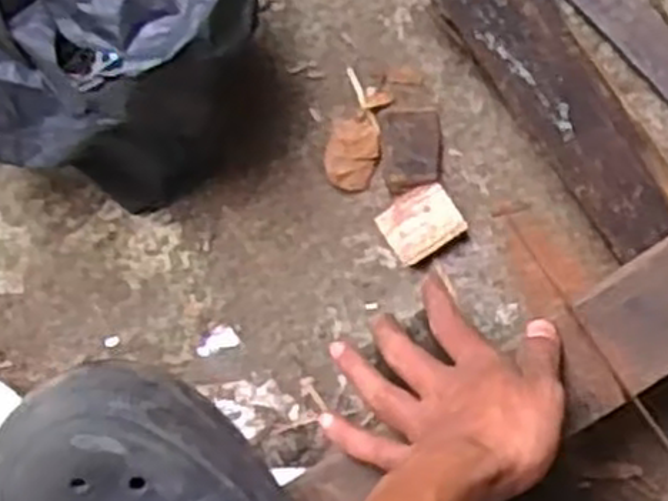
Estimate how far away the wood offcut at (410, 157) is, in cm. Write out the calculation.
Edges: (398, 109), (398, 195)
Actual size ≈ 5.2 cm
Size in the image = 195 − 109 = 86 px
Focal length ≈ 1030 px
Distance from the camera = focal length × actual size ÷ size in the image = 1030 × 5.2 ÷ 86 = 62.3 cm
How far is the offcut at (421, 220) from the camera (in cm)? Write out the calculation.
Edges: (387, 244), (453, 200)
Actual size ≈ 4.8 cm
Size in the image = √((453 − 387)² + (244 − 200)²) = 79 px
Distance from the camera = focal length × actual size ÷ size in the image = 1030 × 4.8 ÷ 79 = 62.6 cm
